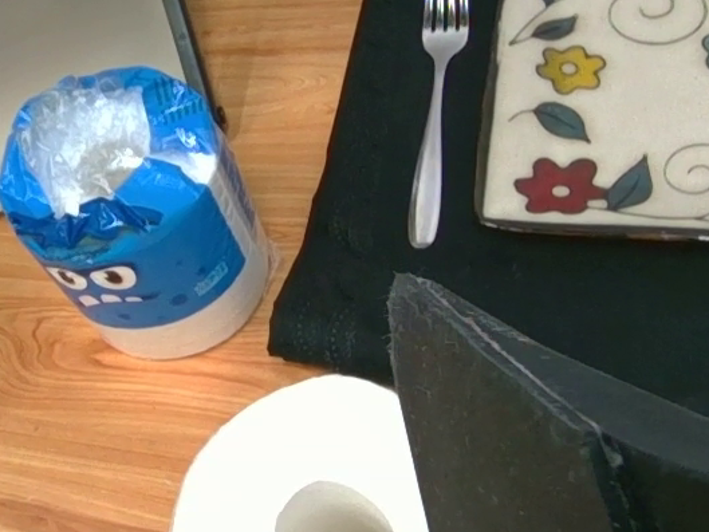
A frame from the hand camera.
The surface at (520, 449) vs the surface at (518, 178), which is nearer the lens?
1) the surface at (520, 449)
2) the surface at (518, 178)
1)
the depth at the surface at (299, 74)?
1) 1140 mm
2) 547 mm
2)
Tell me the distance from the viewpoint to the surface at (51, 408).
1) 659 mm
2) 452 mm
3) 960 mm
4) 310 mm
2)
